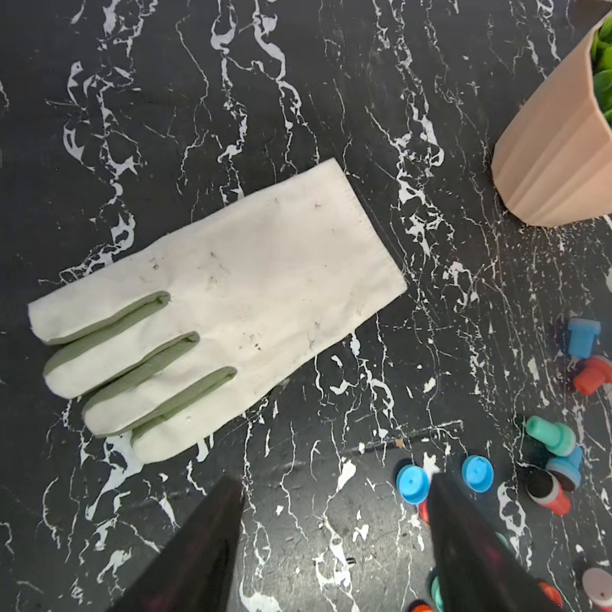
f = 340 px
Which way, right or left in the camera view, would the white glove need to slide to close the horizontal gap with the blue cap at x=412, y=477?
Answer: right
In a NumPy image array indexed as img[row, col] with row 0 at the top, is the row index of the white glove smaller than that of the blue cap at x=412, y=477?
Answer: yes
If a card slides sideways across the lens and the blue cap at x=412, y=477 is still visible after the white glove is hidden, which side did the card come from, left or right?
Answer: left
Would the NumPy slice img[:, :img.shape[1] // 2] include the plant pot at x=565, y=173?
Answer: no
